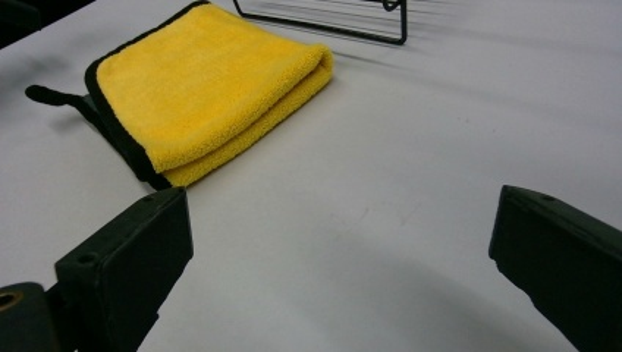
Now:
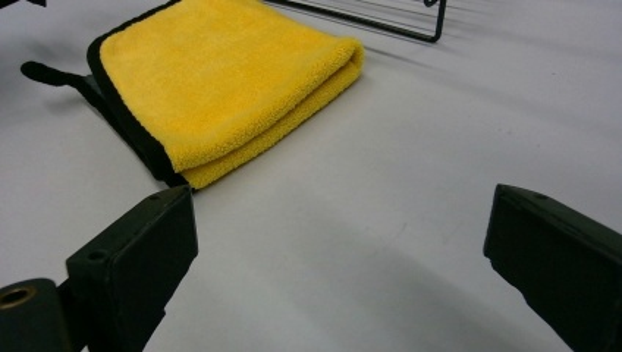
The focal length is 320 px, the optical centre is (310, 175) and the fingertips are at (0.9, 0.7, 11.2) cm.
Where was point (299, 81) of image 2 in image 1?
[271, 85]
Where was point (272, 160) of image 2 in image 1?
[248, 160]
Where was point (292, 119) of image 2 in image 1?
[267, 121]
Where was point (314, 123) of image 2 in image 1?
[288, 124]
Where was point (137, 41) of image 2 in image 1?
[130, 62]
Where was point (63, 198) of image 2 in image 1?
[60, 205]
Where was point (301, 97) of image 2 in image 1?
[273, 100]
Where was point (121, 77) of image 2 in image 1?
[114, 94]
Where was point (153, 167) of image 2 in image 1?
[136, 170]
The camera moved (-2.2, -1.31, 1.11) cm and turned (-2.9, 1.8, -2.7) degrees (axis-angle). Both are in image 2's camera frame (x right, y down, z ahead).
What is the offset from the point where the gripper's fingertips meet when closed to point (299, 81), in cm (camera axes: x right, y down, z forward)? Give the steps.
Same point in image 1: (271, 85)
Lens distortion: small
Without the rotation = (271, 85) rotated by (2.9, -1.8, 2.7) degrees = (265, 65)
Parallax in x = 265 - 299 = -34 px
Pixels from centre = 265 - 310 = -45 px
Depth = (focal length * move right - pixels from centre * move ahead) / parallax = (320 * (-2.2) - (-45) * 1.11) / (-34) = (-704 - (-49.95)) / (-34) = -654.05 / (-34) = 19.2 cm
Right of the camera = (x - centre x) * depth / focal length = (299 - 310) * 19.2 / 320 = -0.7 cm
Down from the camera = (y - centre y) * depth / focal length = (81 - 175) * 19.2 / 320 = -5.6 cm
Offset = (right, down, depth) - fingertips = (-0.7, -5.6, 19.2) - (0.9, 0.7, 11.2) = (-1.6, -6.3, 8.0) cm
Between the fingers? no
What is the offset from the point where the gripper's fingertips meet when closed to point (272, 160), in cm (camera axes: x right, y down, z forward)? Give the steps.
Same point in image 1: (248, 160)
Lens distortion: small
Without the rotation = (248, 160) rotated by (2.9, -1.8, 2.7) degrees = (238, 140)
Parallax in x = 238 - 272 = -34 px
Pixels from centre = 238 - 310 = -72 px
Depth = (focal length * move right - pixels from centre * move ahead) / parallax = (320 * (-2.2) - (-72) * 1.11) / (-34) = (-704 - (-79.92)) / (-34) = -624.08 / (-34) = 18.4 cm
Right of the camera = (x - centre x) * depth / focal length = (272 - 310) * 18.4 / 320 = -2.2 cm
Down from the camera = (y - centre y) * depth / focal length = (160 - 175) * 18.4 / 320 = -0.9 cm
Offset = (right, down, depth) - fingertips = (-2.2, -0.9, 18.4) - (0.9, 0.7, 11.2) = (-3.1, -1.6, 7.2) cm
Between the fingers? no
